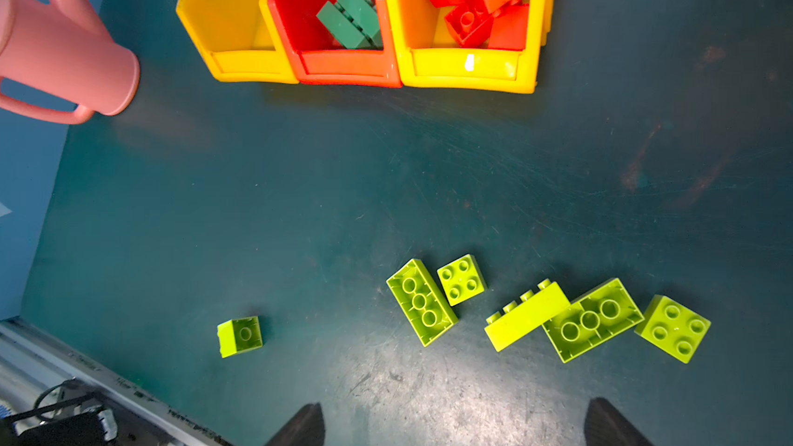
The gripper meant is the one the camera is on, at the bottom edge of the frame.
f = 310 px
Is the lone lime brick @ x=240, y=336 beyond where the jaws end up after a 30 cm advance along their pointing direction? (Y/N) N.
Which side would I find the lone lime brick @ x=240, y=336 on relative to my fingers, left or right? Left.
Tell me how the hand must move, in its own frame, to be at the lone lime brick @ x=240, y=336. Left 21.3 cm, down 12.8 cm and forward 19.0 cm.
